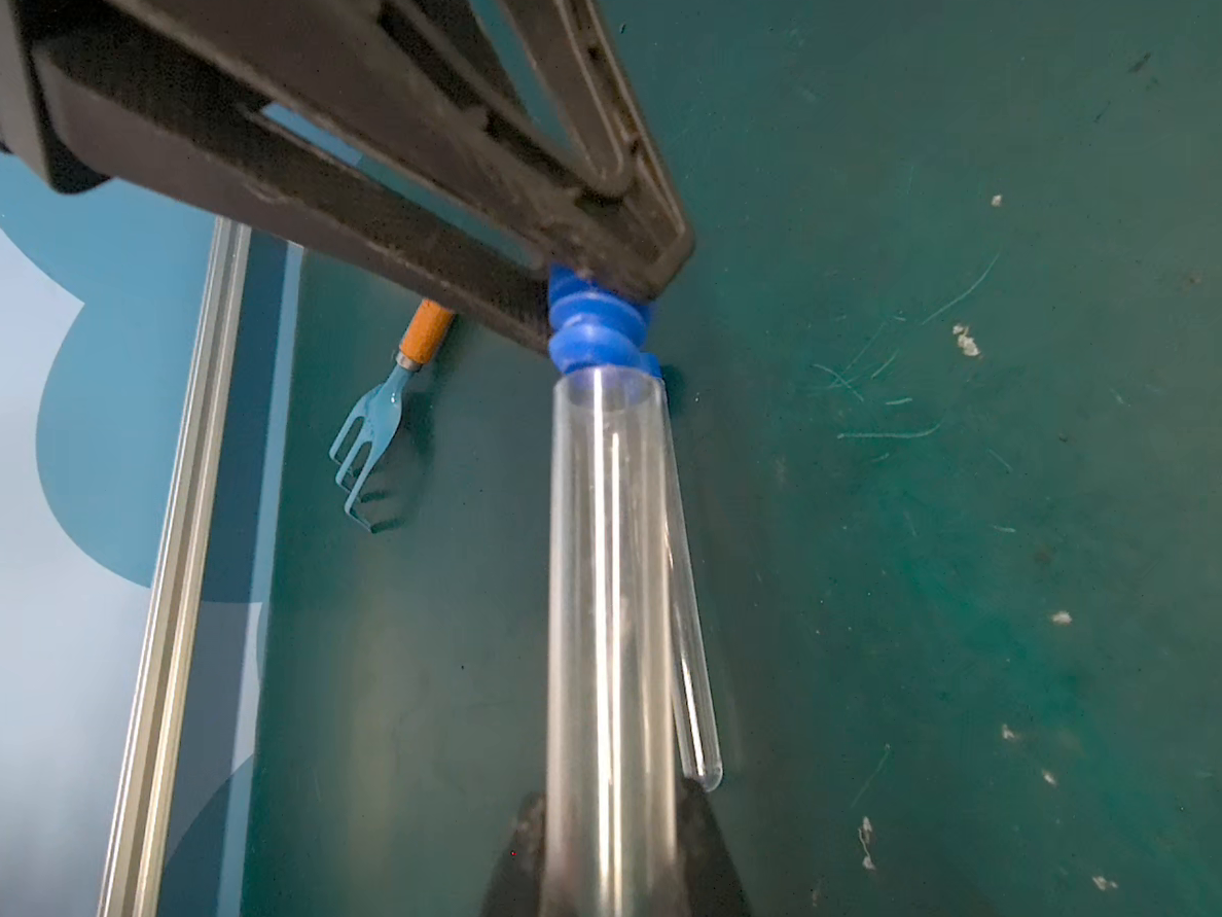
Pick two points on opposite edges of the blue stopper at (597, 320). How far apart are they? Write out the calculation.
Physical size ≈ 1.3 cm
Opposite edges: (549, 320), (649, 320)
Size in the image = 649 - 549 = 100 px
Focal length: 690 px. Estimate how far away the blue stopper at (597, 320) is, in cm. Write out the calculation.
Depth = focal length · physical size / size in the image = 690 · 1.3 / 100 = 9.0 cm
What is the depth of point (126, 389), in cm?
58.5
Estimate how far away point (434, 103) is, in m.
0.074
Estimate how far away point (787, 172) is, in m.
0.274
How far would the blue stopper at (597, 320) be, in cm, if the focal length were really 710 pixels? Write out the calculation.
Depth = focal length · physical size / size in the image = 710 · 1.3 / 100 = 9.2 cm
